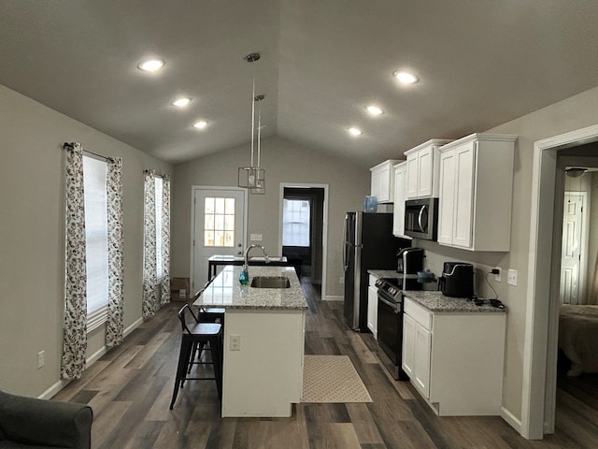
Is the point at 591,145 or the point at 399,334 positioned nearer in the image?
the point at 591,145

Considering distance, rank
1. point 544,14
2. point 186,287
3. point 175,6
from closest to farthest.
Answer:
point 544,14, point 175,6, point 186,287

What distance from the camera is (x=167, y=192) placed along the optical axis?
6.84 metres

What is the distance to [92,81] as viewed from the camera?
307 cm

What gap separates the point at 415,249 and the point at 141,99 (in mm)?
3478

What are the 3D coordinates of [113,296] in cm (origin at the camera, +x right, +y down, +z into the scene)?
(-206, 79, 457)

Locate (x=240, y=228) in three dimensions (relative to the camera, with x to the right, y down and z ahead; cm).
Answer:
(-108, 8, 759)

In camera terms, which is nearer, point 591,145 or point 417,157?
point 591,145

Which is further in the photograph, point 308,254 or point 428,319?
point 308,254

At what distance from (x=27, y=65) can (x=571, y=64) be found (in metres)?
3.18

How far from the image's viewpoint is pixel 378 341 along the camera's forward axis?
4.75 metres

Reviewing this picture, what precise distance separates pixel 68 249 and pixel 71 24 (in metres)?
1.96

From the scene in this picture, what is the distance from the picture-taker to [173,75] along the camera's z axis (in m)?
3.43

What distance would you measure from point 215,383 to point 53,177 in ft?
7.42

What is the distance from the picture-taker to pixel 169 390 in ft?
11.8

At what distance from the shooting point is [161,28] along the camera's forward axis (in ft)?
8.55

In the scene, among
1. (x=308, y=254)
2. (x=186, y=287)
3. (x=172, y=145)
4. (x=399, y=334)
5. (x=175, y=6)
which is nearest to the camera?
(x=175, y=6)

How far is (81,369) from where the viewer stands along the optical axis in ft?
12.2

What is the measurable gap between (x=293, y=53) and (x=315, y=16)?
0.84 metres

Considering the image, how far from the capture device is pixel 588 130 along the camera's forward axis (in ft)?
7.94

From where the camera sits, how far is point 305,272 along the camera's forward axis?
34.5 ft

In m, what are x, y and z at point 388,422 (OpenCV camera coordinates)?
(0.68, 1.51, 3.15)

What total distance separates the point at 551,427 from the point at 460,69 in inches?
105
